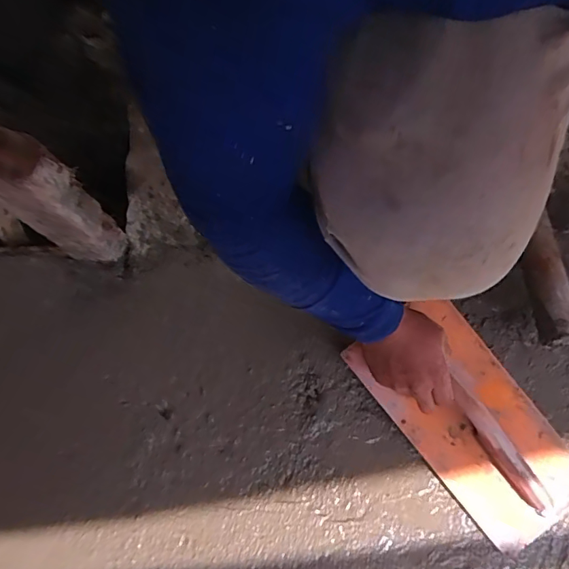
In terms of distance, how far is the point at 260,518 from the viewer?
594mm

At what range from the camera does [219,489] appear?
0.61 metres

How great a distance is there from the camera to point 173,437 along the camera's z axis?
629 mm

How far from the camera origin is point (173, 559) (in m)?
0.58

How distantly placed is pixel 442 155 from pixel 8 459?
0.65 meters

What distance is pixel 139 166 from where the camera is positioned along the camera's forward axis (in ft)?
2.51

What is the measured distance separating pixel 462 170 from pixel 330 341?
0.37m

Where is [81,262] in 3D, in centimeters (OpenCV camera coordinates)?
(-31.0, -3.1, 71.8)

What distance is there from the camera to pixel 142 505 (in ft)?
1.99

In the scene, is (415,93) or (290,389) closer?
(415,93)

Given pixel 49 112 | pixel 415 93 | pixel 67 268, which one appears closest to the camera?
pixel 415 93

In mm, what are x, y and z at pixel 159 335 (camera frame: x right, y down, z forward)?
(-184, 78, 679)

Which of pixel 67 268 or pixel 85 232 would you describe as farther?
pixel 67 268

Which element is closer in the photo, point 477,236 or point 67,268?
point 477,236

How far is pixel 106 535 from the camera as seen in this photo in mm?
594

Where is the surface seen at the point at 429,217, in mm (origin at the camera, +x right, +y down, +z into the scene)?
(105, -46, 342)

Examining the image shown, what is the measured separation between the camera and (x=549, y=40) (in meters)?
0.34

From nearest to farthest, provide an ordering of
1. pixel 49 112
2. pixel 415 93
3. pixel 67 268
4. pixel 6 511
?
pixel 415 93 → pixel 6 511 → pixel 67 268 → pixel 49 112

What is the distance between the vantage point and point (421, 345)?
54.1 cm

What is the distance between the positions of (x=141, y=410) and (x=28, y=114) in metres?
0.60

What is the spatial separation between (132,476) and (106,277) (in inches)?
11.73

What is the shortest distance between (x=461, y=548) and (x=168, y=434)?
1.372 feet
